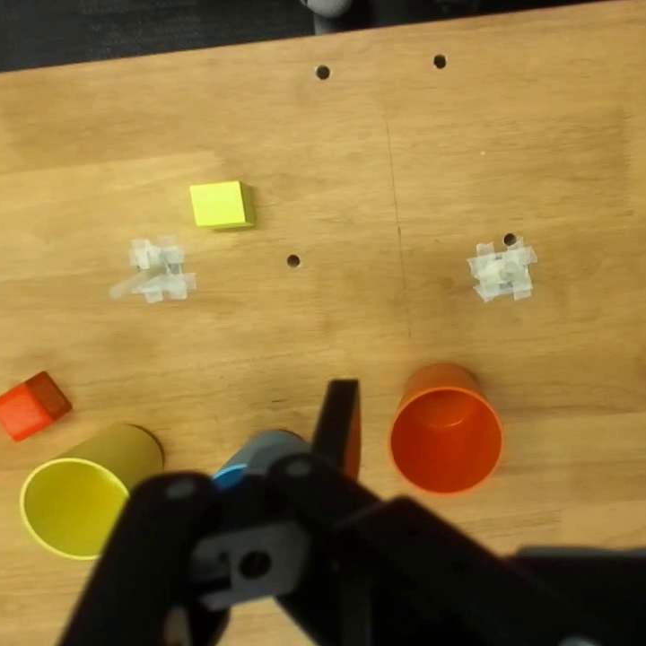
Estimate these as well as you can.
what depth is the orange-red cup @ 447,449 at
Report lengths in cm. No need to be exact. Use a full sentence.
From the lens, the orange-red cup @ 447,449 is about 49 centimeters away.
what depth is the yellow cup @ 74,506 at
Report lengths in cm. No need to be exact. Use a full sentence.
From the lens, the yellow cup @ 74,506 is about 49 centimeters away.
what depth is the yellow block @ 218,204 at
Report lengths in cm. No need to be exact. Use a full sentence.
From the lens, the yellow block @ 218,204 is about 45 centimeters away.
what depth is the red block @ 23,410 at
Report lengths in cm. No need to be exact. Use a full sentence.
From the lens, the red block @ 23,410 is about 49 centimeters away.
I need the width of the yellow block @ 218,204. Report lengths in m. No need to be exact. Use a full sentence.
The yellow block @ 218,204 is approximately 0.04 meters in width.
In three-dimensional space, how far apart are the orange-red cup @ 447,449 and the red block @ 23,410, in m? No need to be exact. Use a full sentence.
The direct distance between the orange-red cup @ 447,449 and the red block @ 23,410 works out to 0.32 meters.
